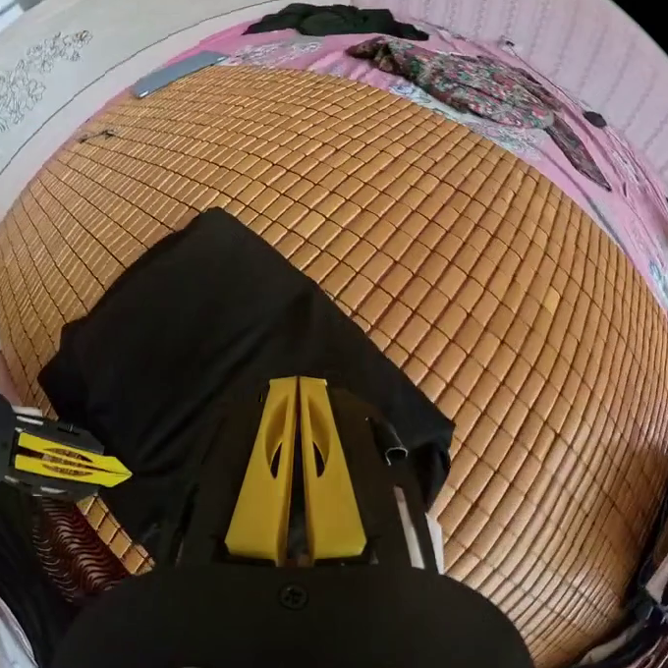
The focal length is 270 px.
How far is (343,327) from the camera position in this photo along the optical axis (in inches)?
10.63

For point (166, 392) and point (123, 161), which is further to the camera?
point (123, 161)

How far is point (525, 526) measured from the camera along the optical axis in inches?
8.20

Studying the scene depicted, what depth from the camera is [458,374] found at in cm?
26.5

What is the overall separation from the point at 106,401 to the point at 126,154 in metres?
0.504

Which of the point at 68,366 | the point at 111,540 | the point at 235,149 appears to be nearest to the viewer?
the point at 111,540

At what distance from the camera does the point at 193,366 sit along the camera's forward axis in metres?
0.245

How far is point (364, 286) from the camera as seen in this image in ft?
0.966

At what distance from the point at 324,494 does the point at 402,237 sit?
12.11 inches

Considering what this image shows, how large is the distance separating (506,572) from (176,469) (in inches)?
14.43

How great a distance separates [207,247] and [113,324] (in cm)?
14.7

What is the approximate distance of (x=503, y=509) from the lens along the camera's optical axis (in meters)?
0.217

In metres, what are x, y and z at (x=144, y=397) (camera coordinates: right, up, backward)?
(-0.193, -0.060, -0.233)

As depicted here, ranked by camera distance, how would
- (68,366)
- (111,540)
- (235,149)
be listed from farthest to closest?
(235,149)
(68,366)
(111,540)

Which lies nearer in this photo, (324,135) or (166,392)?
(166,392)

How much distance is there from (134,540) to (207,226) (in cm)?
38.3

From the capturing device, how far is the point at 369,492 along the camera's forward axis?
0.065m

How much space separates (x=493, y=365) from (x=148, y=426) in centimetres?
36.4

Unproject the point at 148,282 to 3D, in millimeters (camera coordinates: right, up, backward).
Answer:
(-216, 69, -278)

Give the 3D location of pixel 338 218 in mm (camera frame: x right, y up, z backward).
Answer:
(8, 139, -322)

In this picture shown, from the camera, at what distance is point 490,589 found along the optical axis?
184mm

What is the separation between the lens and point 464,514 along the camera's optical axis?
0.217m

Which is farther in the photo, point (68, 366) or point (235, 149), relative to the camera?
point (235, 149)
